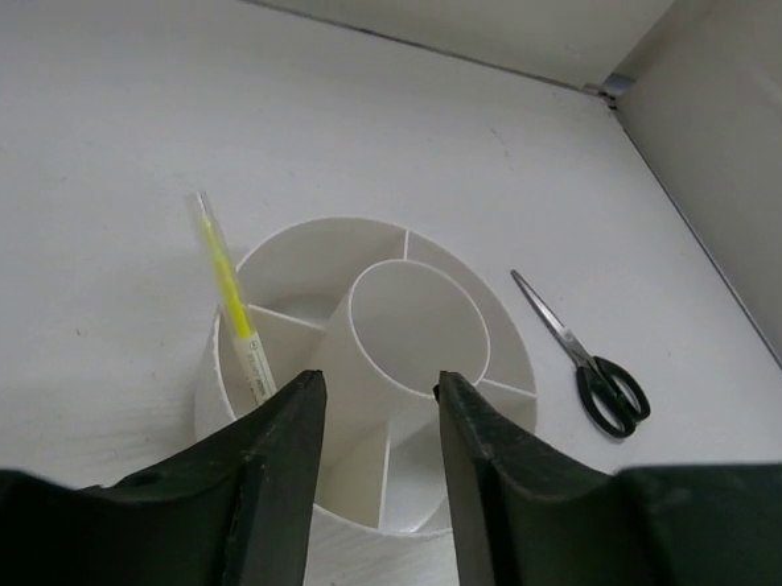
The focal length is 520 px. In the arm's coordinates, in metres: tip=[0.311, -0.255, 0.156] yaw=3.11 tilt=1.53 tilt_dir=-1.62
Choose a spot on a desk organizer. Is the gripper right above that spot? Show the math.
Desk organizer: pixel (358, 300)
Going straight down, the gripper lands at: (265, 512)
Gap right in the picture ≈ 0.002 m
Gap up in the picture ≈ 0.053 m
Picture right, in the arm's axes = (cos(yaw), sin(yaw)) = (cos(3.11), sin(3.11)) = (-1.000, 0.032)
Picture up, in the arm's axes = (-sin(yaw), cos(yaw)) = (-0.032, -1.000)
Move = gap right * picture right + gap up * picture up = 0.002 * (-1.000, 0.032) + 0.053 * (-0.032, -1.000) = (-0.004, -0.053) m
Goal = tip + move = (0.311, -0.255) + (-0.004, -0.053) = (0.307, -0.308) m
Length of the move = sqrt((-0.004)^2 + (-0.053)^2) = 0.053 m
Lined up (within 0.02 m)? 0.053 >= 0.02, so no
